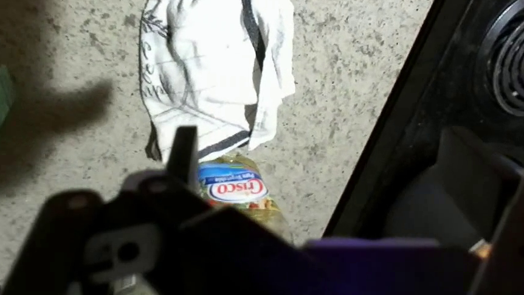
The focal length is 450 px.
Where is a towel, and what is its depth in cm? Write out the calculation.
Location: (217, 25)
Opposite edges: (140, 65), (291, 63)
Span in pixels = √((291 - 140)² + (65 - 63)²) = 151 px
Physical span ≈ 16.6 cm
Distance = focal length × physical span / span in pixels = 450 × 16.6 / 151 = 49.5 cm
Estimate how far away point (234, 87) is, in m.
0.470
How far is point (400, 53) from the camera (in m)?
0.560
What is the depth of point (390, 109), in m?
0.579
